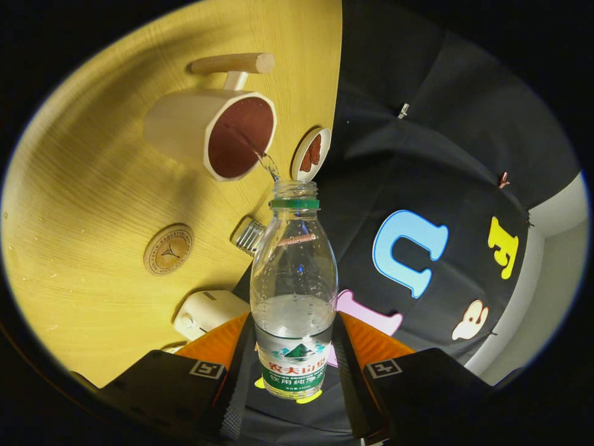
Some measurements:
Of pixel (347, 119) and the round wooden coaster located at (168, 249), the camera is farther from pixel (347, 119).
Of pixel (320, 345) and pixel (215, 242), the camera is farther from pixel (215, 242).
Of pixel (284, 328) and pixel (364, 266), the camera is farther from pixel (364, 266).
